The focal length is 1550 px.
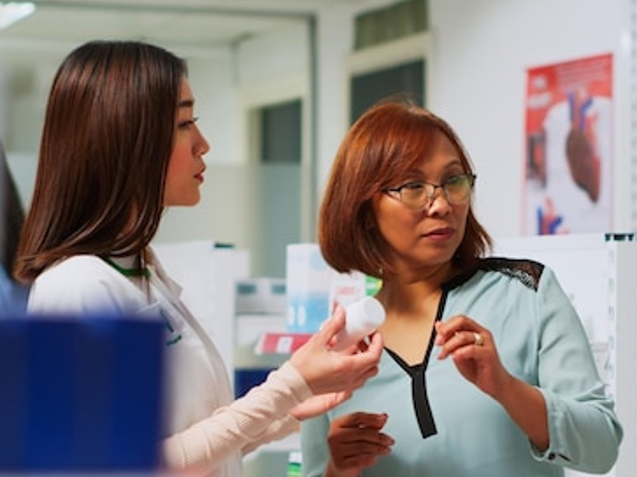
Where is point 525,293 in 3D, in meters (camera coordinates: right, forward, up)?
(0.29, 2.14, -0.08)

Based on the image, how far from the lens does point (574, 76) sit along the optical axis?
636 cm

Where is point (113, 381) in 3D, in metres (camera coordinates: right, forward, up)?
(-0.12, 0.91, -0.08)

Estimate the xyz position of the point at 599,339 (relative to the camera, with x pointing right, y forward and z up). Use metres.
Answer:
(0.56, 3.11, -0.20)

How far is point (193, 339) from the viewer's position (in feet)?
6.59

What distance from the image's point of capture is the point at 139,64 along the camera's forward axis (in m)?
1.96

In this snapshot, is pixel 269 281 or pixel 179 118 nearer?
pixel 179 118

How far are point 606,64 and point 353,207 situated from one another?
13.5 ft

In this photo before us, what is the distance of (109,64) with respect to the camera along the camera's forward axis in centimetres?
195

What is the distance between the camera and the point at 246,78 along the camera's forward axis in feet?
29.4

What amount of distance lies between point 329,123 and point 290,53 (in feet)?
1.72

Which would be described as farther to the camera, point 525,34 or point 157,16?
point 157,16

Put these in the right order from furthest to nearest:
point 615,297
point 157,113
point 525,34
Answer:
1. point 525,34
2. point 615,297
3. point 157,113

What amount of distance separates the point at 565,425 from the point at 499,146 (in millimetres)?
5158

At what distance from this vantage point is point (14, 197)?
2.96 meters

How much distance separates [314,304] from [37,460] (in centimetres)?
313

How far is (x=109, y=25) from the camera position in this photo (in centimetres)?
844

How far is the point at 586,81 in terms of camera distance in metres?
6.26

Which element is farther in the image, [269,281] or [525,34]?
[525,34]

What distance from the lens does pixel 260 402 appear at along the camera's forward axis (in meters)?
1.79

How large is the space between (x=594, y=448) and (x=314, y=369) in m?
0.47

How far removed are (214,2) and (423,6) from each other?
124 cm

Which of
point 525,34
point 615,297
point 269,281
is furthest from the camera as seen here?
point 525,34
